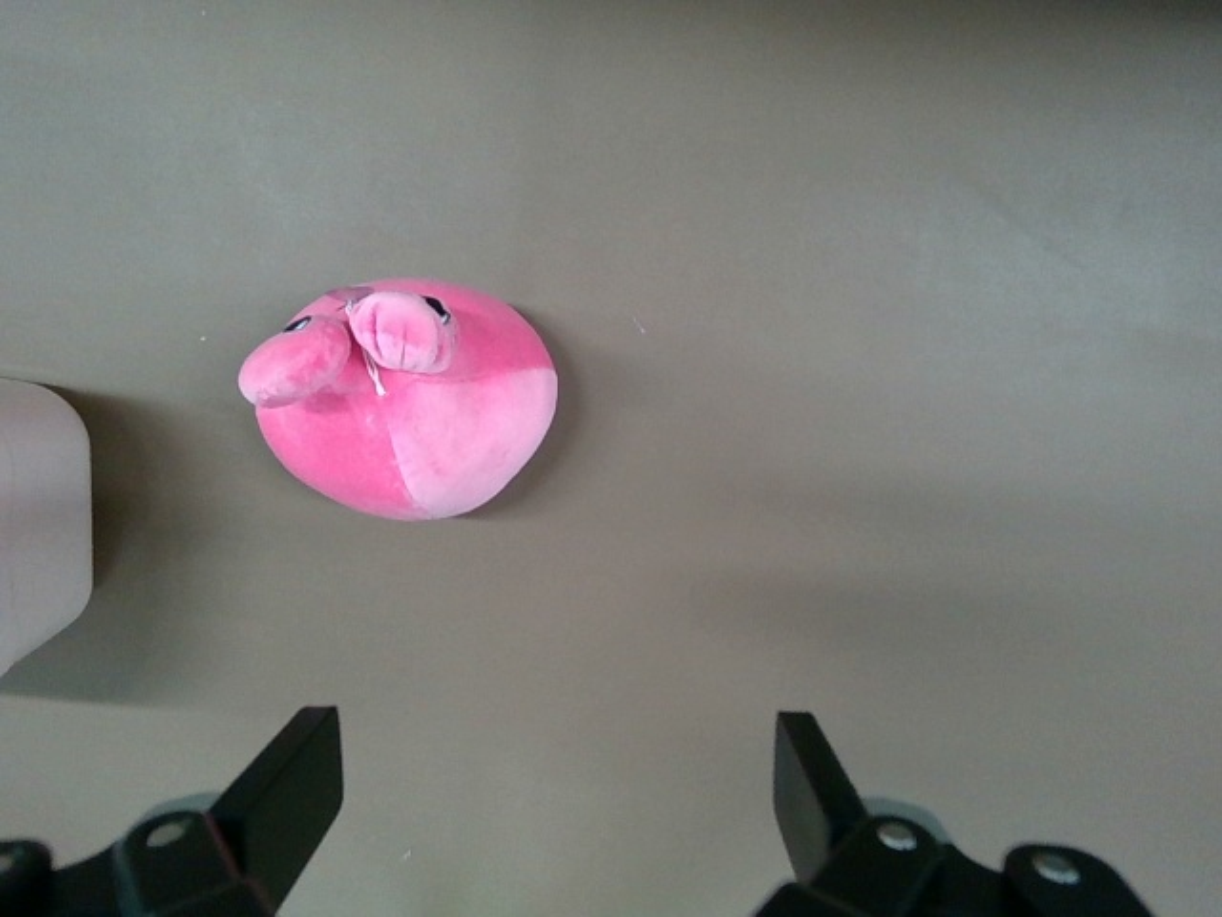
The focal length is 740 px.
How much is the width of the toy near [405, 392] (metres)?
0.169 m.
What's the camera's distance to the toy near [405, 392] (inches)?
16.1 in.
